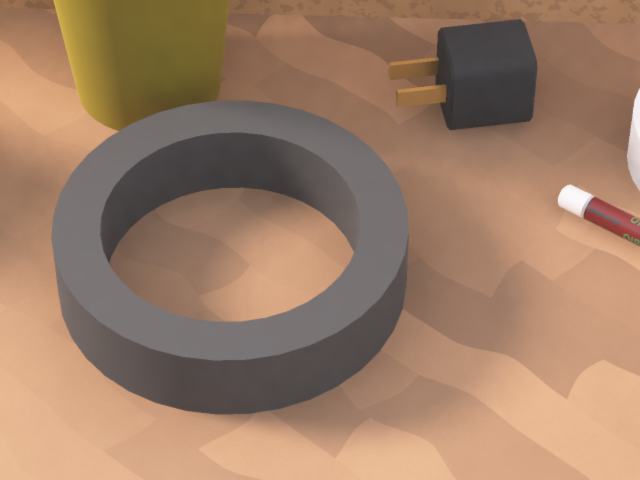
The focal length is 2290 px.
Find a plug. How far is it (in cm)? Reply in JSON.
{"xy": [476, 75], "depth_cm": 71.0}
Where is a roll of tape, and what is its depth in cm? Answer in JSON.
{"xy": [233, 350], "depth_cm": 63.6}
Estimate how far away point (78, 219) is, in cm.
67.0
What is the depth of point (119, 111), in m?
0.721
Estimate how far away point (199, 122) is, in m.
0.698
